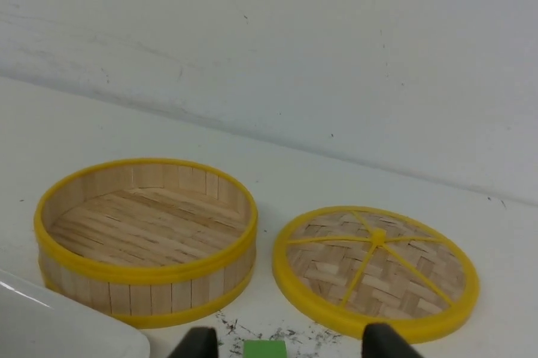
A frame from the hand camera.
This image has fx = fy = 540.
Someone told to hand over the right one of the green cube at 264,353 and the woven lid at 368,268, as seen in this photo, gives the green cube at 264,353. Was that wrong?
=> yes
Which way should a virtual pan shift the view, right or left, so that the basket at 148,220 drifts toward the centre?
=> left
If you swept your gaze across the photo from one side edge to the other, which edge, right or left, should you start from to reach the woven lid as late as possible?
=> left
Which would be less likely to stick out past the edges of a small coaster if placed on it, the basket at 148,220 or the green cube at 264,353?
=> the green cube
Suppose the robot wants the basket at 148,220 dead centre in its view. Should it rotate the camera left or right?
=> left
